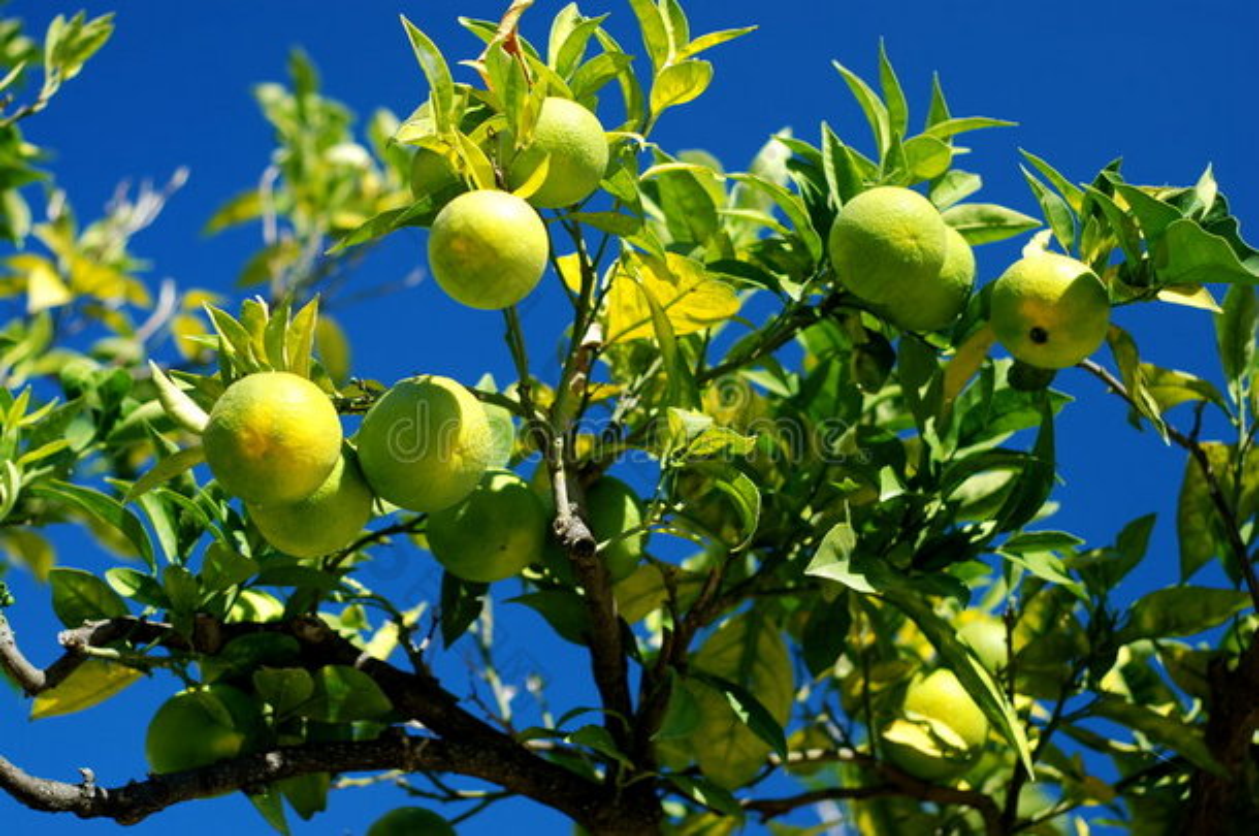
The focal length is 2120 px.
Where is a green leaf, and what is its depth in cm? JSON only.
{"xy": [966, 669], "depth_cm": 109.8}
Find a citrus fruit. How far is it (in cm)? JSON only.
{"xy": [273, 438], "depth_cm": 94.7}
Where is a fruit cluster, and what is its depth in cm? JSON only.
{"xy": [944, 279], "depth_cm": 110.7}
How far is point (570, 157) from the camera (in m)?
1.01
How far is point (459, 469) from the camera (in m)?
0.99
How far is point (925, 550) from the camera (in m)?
1.19
